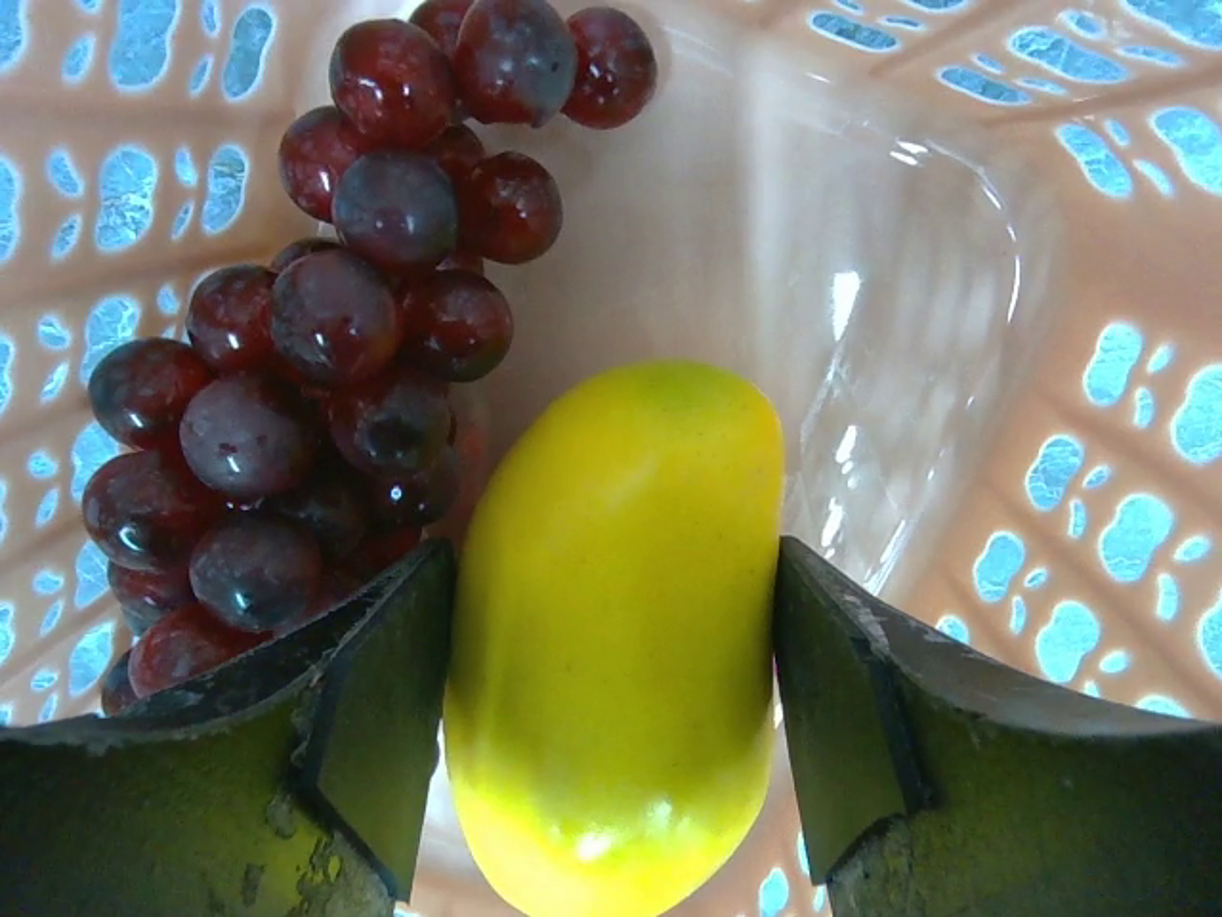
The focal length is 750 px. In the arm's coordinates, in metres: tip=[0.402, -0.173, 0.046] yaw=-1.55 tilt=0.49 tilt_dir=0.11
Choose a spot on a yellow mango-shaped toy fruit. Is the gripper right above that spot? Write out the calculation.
Yellow mango-shaped toy fruit: pixel (608, 692)
Where the gripper would land: (610, 553)
Error right in the image ≈ 0.002 m
Error up in the image ≈ -0.001 m
Image right, in the arm's axes = (cos(yaw), sin(yaw)) = (cos(-1.55), sin(-1.55)) = (0.021, -1.000)
Image up, in the arm's axes = (-sin(yaw), cos(yaw)) = (1.000, 0.021)
Move = error right × image right + error up × image up = 0.002 × (0.021, -1.000) + (-0.001) × (1.000, 0.021) = (-0.001, -0.002) m
Goal = tip + move = (0.402, -0.173) + (-0.001, -0.002) = (0.401, -0.175) m
Length of the move = √((-0.001)² + (-0.002)²) = 0.002 m
Lined up (within 0.02 m)? 0.002 < 0.02, so yes
